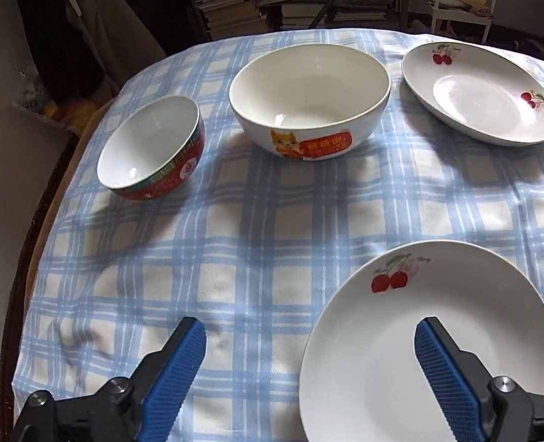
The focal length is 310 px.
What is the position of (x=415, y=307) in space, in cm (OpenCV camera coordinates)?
(9.6, 5.9, 18.9)

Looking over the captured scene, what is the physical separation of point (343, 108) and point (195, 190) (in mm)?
157

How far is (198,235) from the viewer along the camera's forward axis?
245 millimetres

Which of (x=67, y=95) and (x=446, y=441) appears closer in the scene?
(x=446, y=441)

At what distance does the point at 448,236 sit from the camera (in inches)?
8.27

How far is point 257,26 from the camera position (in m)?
0.877

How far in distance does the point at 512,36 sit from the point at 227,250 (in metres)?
1.524

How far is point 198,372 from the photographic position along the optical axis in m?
0.201

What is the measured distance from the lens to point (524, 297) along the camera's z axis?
0.156 m

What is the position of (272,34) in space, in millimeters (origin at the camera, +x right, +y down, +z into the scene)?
(-8, -283, 411)

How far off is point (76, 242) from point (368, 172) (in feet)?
1.035

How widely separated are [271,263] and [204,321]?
0.217ft

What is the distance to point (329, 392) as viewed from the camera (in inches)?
6.59

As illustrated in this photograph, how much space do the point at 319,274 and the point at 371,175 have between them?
0.309 feet

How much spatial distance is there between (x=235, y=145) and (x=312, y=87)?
93mm

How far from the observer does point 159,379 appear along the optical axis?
2.93 inches

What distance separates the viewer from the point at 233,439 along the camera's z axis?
0.179 meters

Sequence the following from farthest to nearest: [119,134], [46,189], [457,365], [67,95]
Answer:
[46,189] → [67,95] → [119,134] → [457,365]

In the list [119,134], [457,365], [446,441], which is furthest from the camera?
[119,134]

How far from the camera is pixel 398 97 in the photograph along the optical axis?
28.0 cm

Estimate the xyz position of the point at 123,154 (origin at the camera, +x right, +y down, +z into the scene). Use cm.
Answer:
(-15.0, -6.7, 28.1)

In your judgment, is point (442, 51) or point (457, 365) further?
point (442, 51)

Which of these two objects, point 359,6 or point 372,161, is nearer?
point 372,161
